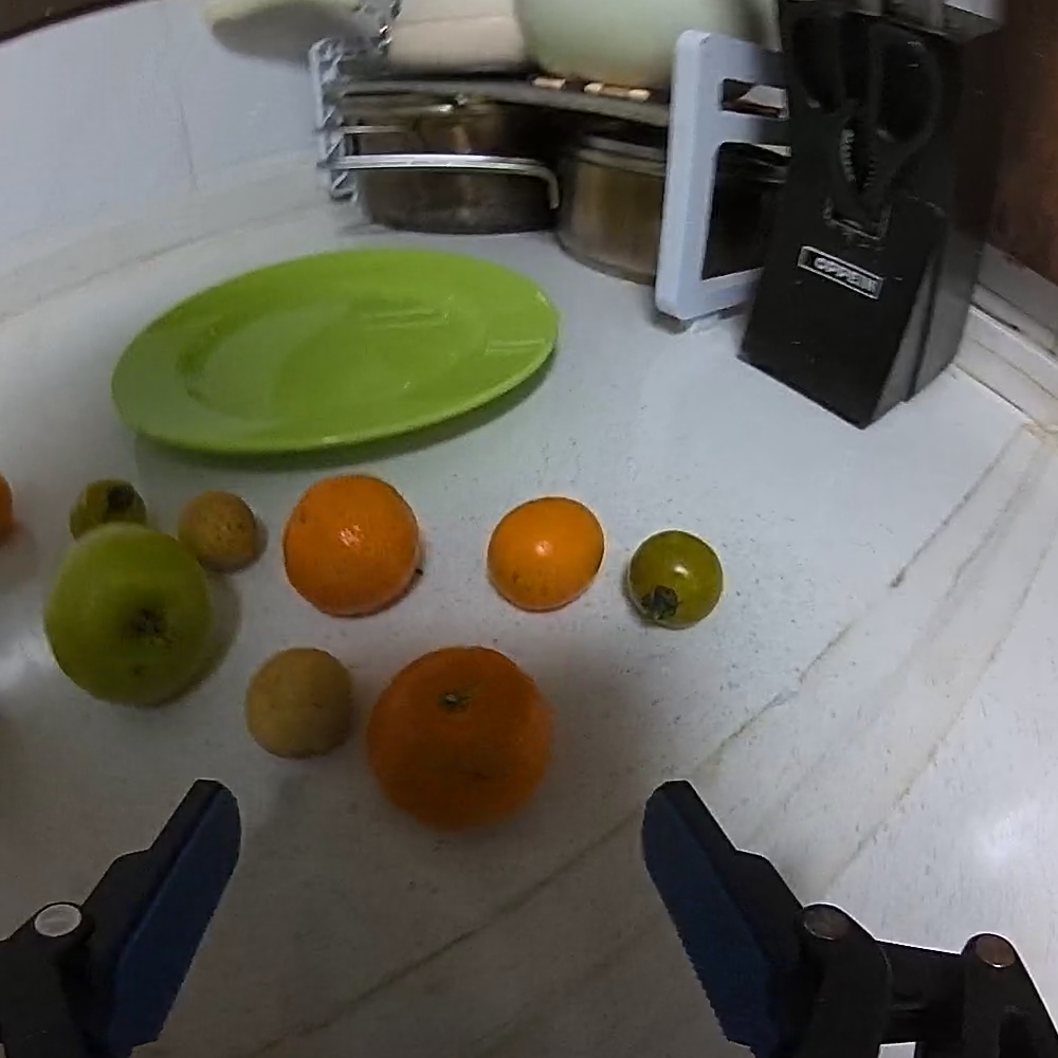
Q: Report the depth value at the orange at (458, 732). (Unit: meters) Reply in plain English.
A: The orange at (458, 732) sits 0.133 meters from the camera.
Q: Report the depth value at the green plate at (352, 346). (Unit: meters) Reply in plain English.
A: The green plate at (352, 346) sits 0.305 meters from the camera.
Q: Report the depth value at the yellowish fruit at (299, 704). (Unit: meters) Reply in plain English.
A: The yellowish fruit at (299, 704) sits 0.153 meters from the camera.
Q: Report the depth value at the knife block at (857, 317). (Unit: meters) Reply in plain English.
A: The knife block at (857, 317) sits 0.233 meters from the camera.
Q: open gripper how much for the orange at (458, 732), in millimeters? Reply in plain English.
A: For the orange at (458, 732), the width is 39 millimeters.
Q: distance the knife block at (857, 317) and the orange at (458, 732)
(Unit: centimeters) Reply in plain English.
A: Measured point to point, the knife block at (857, 317) and the orange at (458, 732) are 26.5 centimeters apart.
